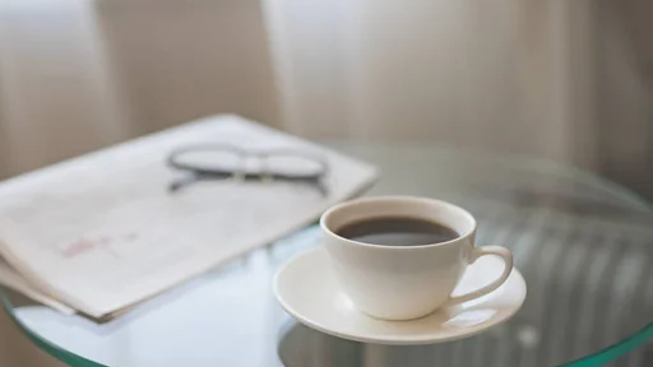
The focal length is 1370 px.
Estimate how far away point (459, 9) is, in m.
1.214
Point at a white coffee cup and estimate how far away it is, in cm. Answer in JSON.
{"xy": [404, 265], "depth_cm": 82.9}
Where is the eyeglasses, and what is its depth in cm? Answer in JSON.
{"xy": [246, 165], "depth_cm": 110.7}
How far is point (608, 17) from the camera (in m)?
1.219
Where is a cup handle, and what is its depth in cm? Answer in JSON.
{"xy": [494, 283], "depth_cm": 86.2}
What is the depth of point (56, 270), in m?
0.945
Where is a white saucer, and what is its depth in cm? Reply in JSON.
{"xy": [350, 323], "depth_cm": 86.1}
